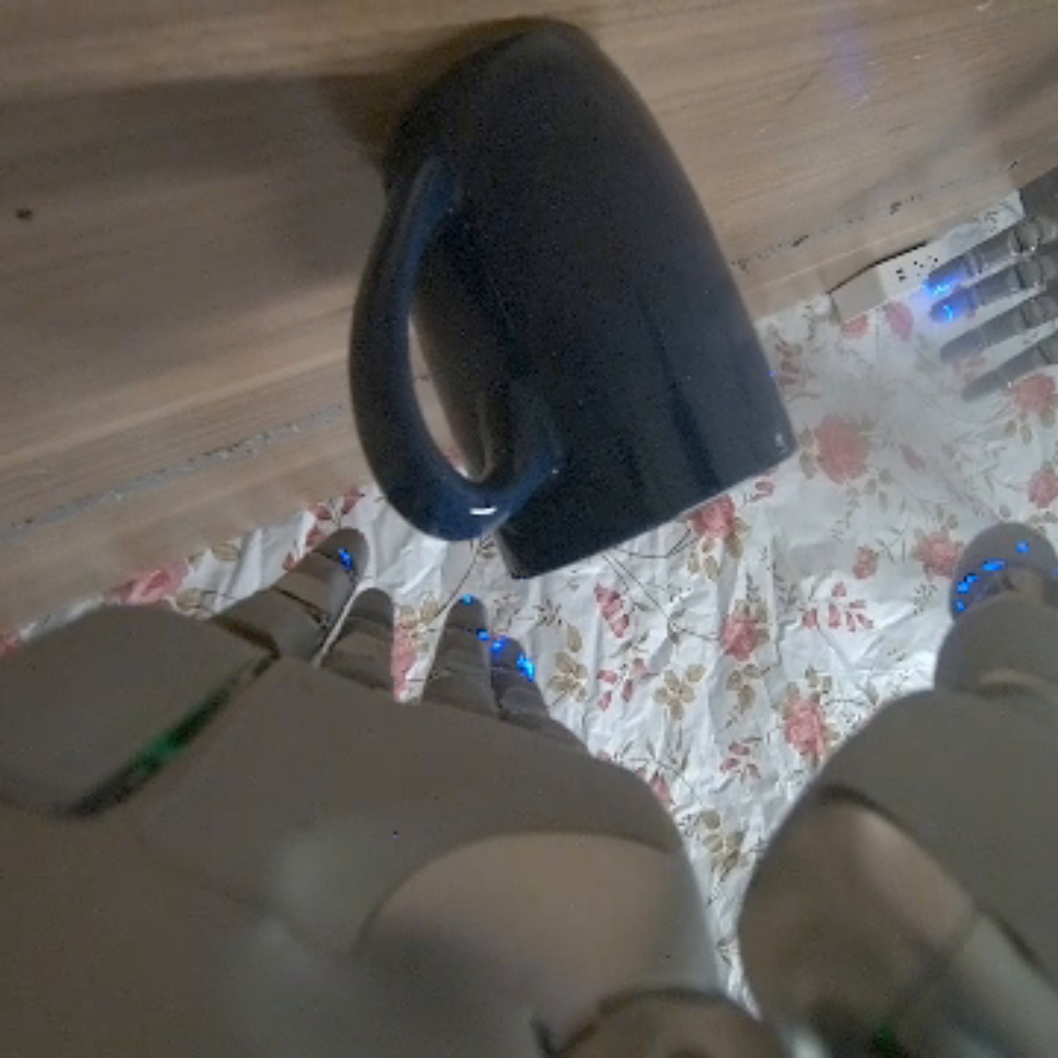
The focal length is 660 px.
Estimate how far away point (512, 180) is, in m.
0.132
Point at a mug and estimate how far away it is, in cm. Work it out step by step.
Position in the image: (556, 280)
Endpoints: (425, 88), (626, 539)
Span in pixels = sqrt((626 - 425)**2 + (539 - 88)**2) = 494 px
True span ~ 10.1 cm
Depth = focal length * true span / span in pixels = 660 * 10.1 / 494 = 13.5 cm
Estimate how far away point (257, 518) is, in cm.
51.3
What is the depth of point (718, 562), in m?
0.697
